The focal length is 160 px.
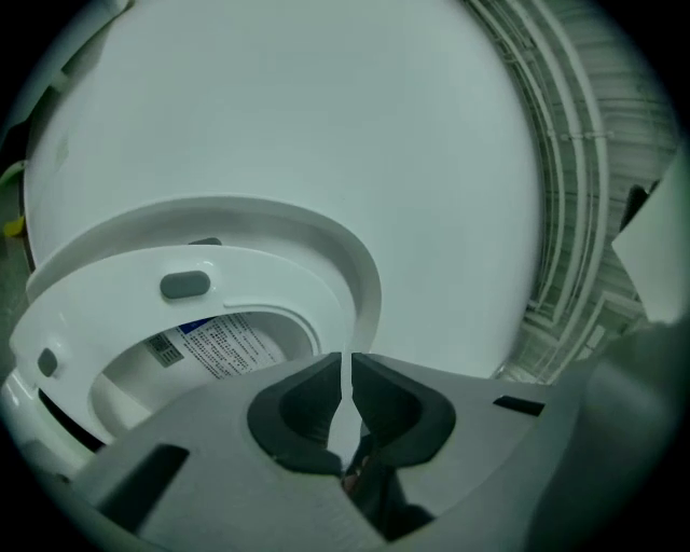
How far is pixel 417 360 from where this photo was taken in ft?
1.445

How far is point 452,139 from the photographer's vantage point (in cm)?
28.0

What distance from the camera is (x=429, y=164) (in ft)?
0.897

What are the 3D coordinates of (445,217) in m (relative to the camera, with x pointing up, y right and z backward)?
(0.130, 0.230, -0.326)

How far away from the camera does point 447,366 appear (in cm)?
55.9

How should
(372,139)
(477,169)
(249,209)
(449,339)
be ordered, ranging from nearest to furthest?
(249,209), (372,139), (477,169), (449,339)

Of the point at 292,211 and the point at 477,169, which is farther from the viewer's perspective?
the point at 477,169

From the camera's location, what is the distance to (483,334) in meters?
0.662

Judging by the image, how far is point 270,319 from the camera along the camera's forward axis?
0.204 metres

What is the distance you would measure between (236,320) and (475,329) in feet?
2.746

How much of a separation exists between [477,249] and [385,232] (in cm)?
36.5

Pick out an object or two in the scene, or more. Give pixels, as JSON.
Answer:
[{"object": "seat", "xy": [249, 268]}]

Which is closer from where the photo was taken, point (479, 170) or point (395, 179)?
point (395, 179)

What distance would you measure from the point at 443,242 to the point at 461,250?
94 millimetres

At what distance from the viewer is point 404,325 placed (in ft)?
1.195

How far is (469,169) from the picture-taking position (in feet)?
1.063

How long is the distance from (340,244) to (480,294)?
1.955ft

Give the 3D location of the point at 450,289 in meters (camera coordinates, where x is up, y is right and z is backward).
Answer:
(-0.043, 0.291, -0.406)
